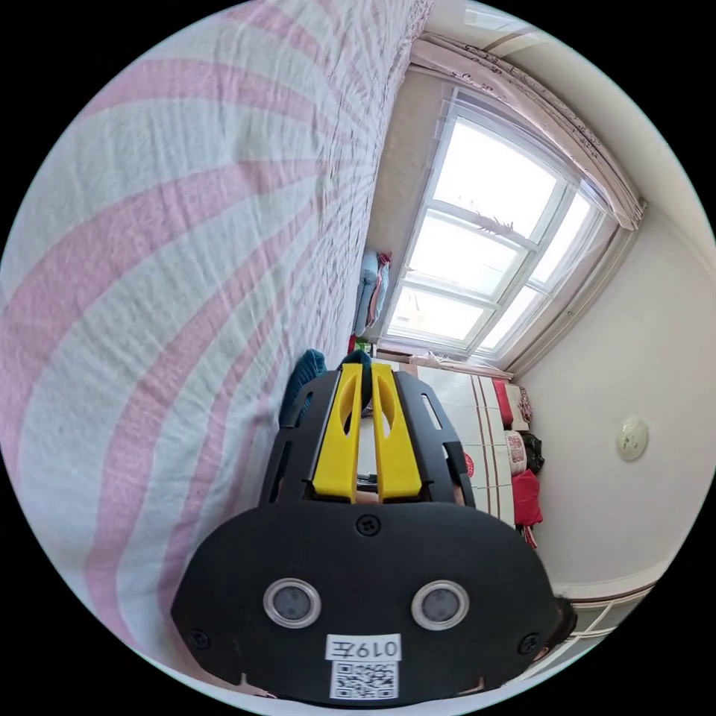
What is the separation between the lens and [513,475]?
2.33 m

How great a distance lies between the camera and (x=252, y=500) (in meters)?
0.15

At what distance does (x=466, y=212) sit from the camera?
1879 mm

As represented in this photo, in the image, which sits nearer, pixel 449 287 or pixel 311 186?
pixel 311 186

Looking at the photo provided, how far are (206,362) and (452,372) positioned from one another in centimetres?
365.1

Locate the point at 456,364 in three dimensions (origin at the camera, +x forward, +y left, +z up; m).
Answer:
(3.523, -1.712, -0.044)

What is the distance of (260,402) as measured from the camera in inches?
6.33

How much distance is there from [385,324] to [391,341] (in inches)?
20.94

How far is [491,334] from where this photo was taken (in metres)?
3.50

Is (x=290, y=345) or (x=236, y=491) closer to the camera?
(x=236, y=491)

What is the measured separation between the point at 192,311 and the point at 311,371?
8.46 inches

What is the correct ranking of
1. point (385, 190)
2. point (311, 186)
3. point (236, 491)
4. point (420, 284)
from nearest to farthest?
point (236, 491)
point (311, 186)
point (385, 190)
point (420, 284)

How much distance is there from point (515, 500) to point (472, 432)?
1249 millimetres

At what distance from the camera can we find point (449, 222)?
6.787 feet

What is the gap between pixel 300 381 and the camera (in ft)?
0.85

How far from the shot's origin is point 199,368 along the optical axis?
79 millimetres

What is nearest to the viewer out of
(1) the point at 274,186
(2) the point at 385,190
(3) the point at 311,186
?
(1) the point at 274,186

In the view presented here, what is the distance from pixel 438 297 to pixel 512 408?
2.28m

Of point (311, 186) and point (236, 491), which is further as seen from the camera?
point (311, 186)

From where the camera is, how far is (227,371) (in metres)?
0.10

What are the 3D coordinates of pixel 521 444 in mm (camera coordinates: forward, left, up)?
(2604, -2560, -1309)

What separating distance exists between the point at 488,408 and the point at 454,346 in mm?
1307

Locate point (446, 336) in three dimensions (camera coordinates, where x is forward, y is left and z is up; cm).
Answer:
(375.7, -161.2, 47.3)
